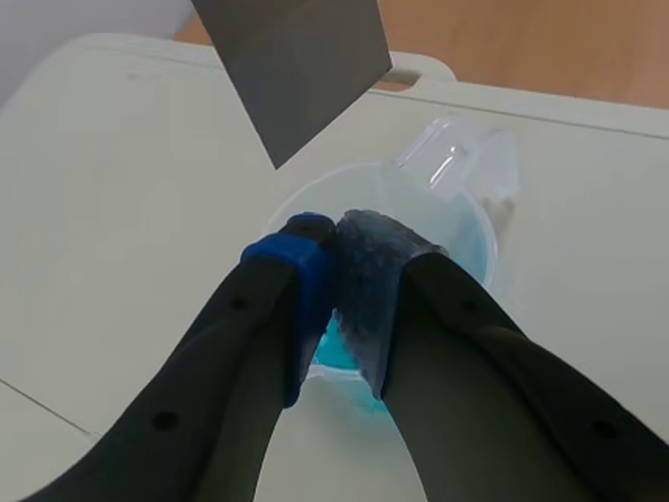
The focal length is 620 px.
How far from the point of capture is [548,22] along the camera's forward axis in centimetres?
63.9

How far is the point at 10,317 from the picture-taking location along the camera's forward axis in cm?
36.8

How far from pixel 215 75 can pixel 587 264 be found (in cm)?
27.5

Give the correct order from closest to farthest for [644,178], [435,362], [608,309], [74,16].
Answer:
[435,362]
[608,309]
[644,178]
[74,16]

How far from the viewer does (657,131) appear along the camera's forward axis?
31.6 centimetres

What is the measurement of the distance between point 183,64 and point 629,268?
325 millimetres

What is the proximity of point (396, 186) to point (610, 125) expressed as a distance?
0.139 meters

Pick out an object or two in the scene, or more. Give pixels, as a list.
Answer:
- blue beaker (463, 242)

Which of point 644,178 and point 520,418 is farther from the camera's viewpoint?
point 644,178

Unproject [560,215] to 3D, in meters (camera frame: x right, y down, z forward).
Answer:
(0.110, -0.018, 0.309)

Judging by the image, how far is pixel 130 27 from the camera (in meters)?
0.753

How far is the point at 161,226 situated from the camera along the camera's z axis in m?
0.372

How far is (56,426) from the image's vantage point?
12.72 inches

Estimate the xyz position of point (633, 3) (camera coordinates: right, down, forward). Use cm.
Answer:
(29.5, -24.5, 61.7)

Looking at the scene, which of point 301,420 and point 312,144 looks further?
point 312,144

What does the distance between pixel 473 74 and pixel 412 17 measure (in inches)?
4.53

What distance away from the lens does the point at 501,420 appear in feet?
0.260

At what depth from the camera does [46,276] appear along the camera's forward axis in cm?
37.7
